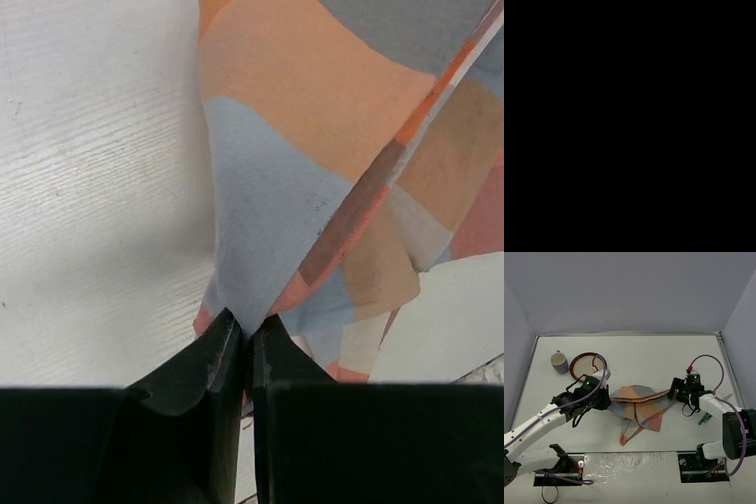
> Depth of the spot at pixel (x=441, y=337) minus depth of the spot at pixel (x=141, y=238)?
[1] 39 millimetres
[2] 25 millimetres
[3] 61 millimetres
3
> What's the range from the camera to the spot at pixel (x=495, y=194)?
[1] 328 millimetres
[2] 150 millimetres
1
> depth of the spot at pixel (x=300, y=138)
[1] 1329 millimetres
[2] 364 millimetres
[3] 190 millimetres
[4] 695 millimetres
3
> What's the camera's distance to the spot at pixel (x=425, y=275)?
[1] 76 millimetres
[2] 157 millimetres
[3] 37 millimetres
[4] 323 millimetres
4
